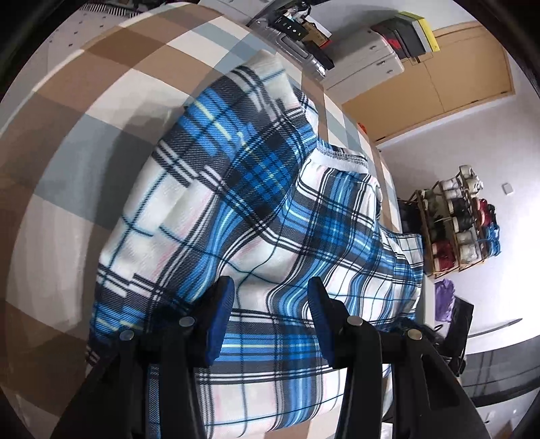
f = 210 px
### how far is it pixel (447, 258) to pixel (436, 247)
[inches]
Estimated: 4.3 inches.

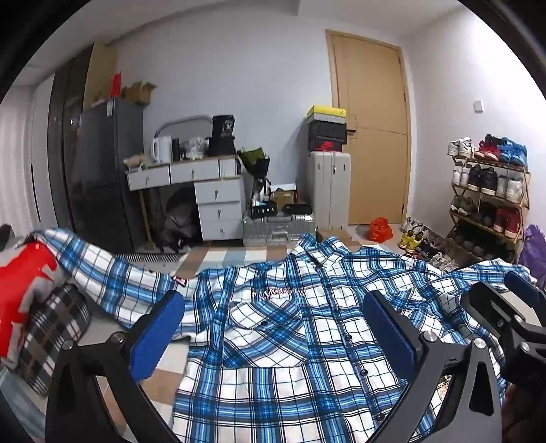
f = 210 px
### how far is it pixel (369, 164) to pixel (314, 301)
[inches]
Estimated: 81.5 inches.

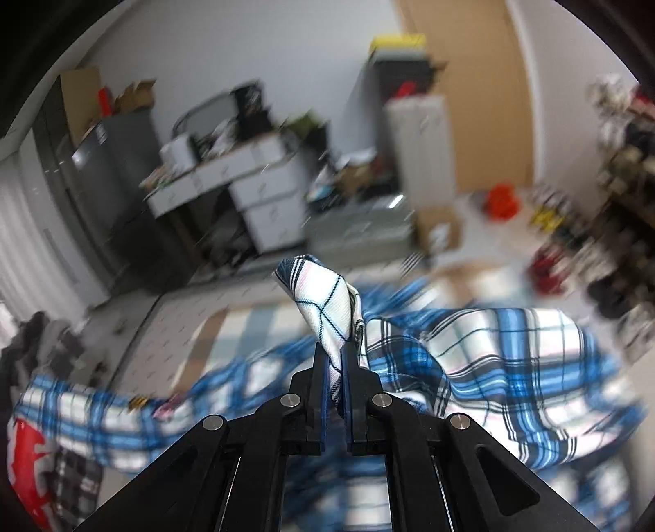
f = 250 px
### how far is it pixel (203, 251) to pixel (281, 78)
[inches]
Estimated: 56.5 inches.

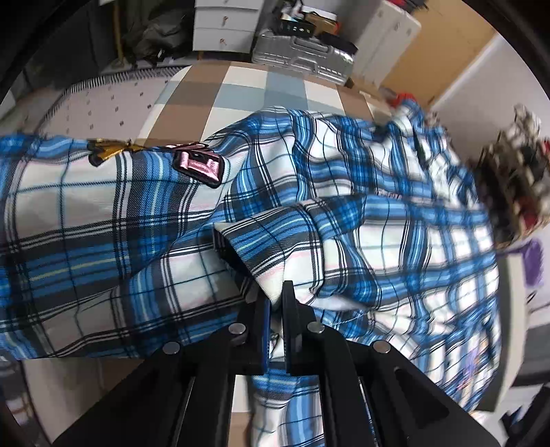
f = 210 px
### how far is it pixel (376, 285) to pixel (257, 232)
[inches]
Estimated: 4.2 inches.

